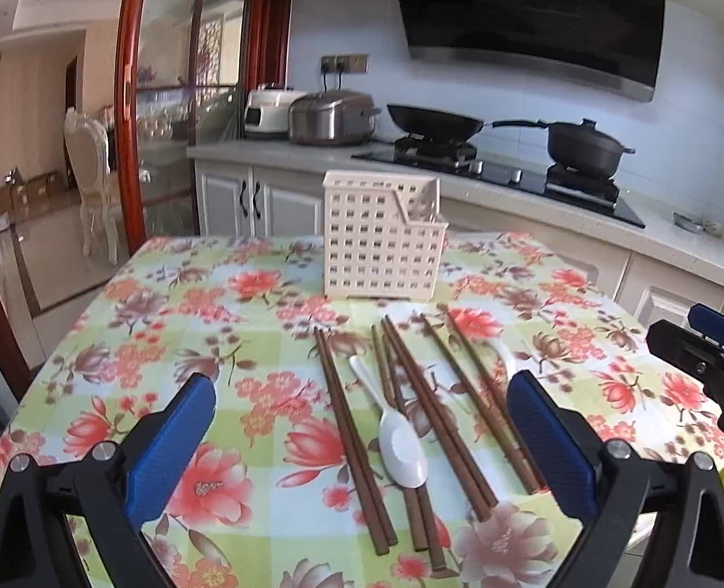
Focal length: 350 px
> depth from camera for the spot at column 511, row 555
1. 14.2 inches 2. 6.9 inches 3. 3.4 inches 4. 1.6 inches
2. 6.9 inches
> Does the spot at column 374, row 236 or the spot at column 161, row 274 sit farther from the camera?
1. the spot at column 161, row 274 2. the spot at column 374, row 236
1. the spot at column 161, row 274
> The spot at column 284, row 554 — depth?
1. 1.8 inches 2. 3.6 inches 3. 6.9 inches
3. 6.9 inches
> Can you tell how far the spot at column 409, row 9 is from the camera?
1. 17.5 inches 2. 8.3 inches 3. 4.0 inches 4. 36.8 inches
4. 36.8 inches
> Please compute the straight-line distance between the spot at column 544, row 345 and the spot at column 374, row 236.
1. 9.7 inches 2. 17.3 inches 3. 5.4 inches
1. 9.7 inches
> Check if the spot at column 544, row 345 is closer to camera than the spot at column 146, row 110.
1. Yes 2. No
1. Yes
